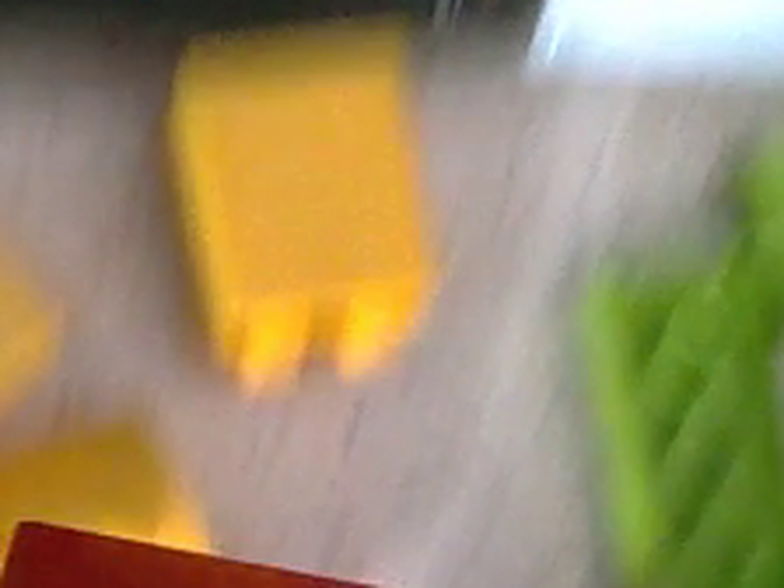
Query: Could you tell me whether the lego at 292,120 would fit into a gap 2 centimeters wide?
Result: No
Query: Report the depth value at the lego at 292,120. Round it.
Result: 8 inches
